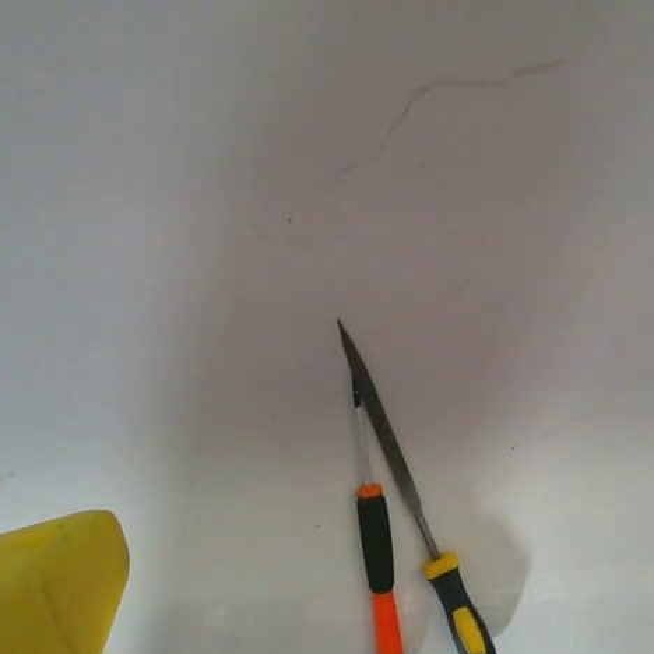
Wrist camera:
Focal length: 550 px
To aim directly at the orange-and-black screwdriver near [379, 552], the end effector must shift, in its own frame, down.
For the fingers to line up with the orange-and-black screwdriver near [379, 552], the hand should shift 0.8 centimeters to the left.
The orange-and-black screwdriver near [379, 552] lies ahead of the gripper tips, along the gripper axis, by 10.3 centimeters.
